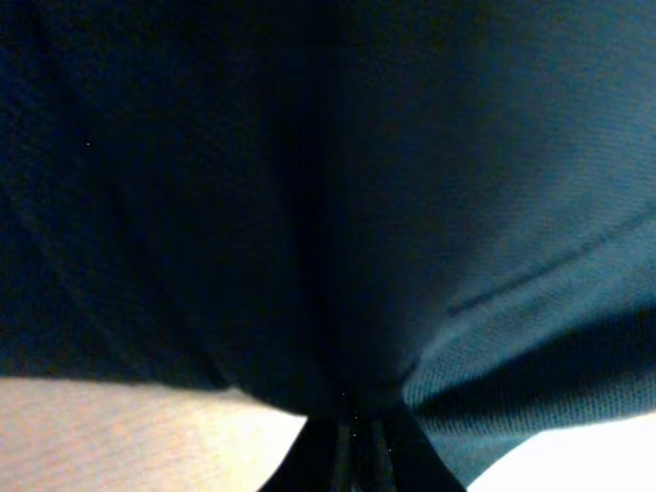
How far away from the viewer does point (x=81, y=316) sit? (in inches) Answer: 3.8in
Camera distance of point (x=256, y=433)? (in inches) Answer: 4.0in
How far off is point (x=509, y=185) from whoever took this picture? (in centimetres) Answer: 9.3cm
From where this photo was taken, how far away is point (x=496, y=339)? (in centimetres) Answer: 10.5cm
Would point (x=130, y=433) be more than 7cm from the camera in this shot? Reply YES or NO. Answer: YES
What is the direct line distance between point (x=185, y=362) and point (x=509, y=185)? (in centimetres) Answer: 8.0cm
